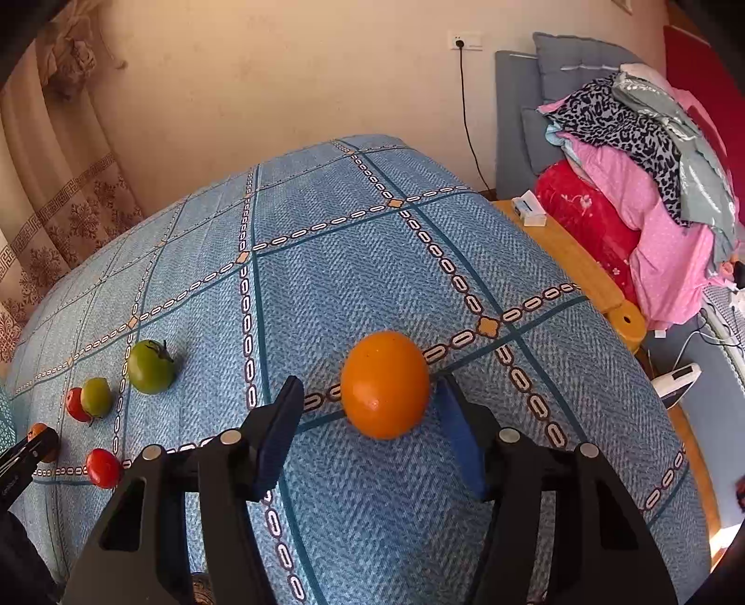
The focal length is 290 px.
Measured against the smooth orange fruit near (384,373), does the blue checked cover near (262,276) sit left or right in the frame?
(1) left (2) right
1

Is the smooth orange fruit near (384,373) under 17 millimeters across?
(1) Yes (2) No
2

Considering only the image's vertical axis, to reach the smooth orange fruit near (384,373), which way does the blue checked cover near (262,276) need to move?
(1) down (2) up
1

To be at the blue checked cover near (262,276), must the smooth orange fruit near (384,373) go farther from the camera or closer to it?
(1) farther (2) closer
1

